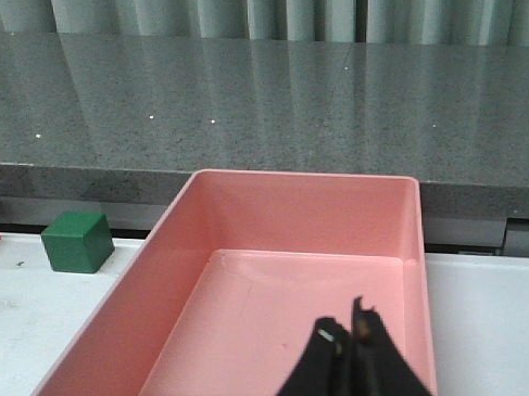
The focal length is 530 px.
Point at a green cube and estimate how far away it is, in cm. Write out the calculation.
Location: (77, 243)
Edges: (77, 212), (77, 271)
Apparent size = 271 − 212 = 59 px
Real size ≈ 6.6 cm
Distance from the camera = focal length × real size ÷ apparent size = 530 × 6.6 ÷ 59 = 59.3 cm
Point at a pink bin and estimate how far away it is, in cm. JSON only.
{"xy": [196, 336], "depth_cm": 49.7}
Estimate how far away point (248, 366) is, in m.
0.467
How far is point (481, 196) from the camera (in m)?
0.581
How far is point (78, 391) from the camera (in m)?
0.358
